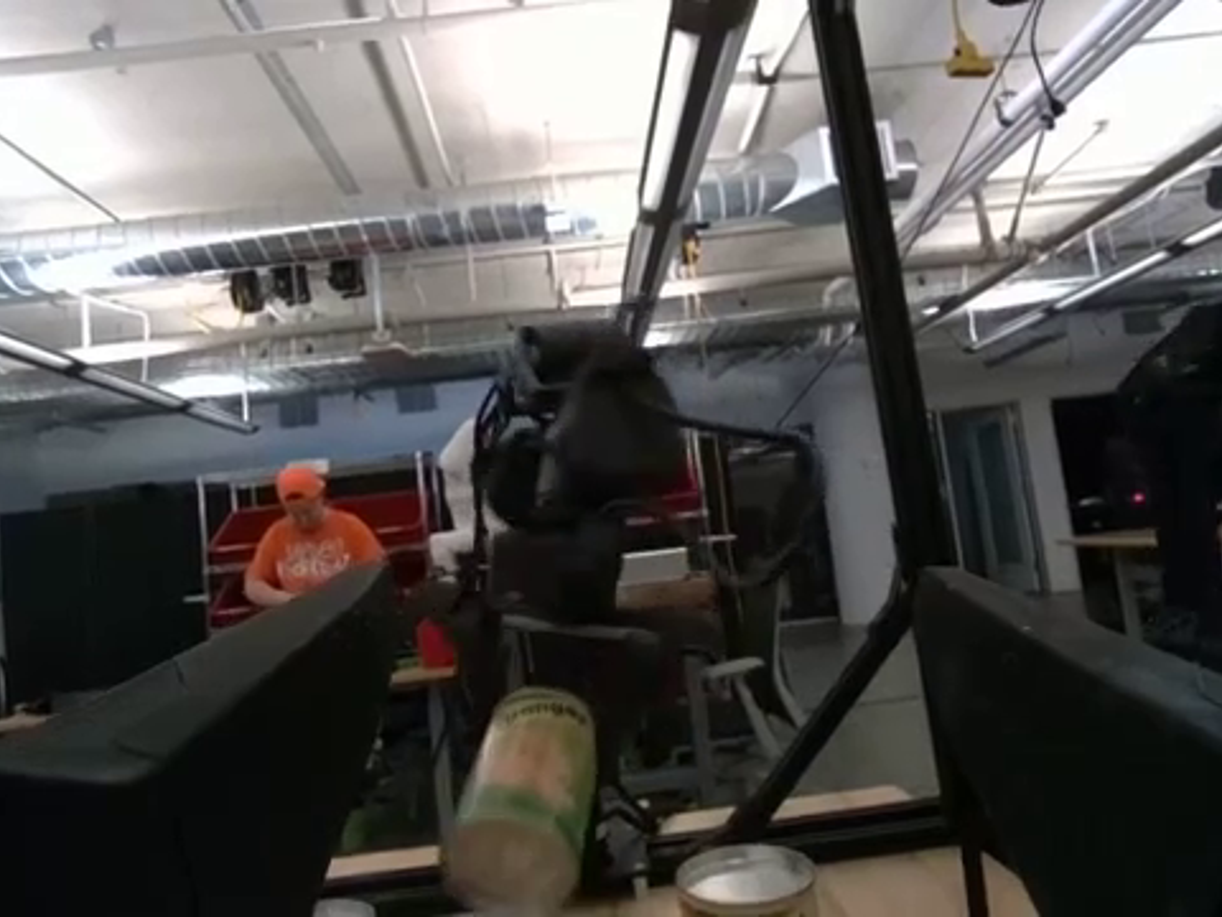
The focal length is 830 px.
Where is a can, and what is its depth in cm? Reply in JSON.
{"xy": [744, 880], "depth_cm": 38.3}
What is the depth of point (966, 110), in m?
3.49
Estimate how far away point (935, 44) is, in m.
3.09
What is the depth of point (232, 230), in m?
3.51
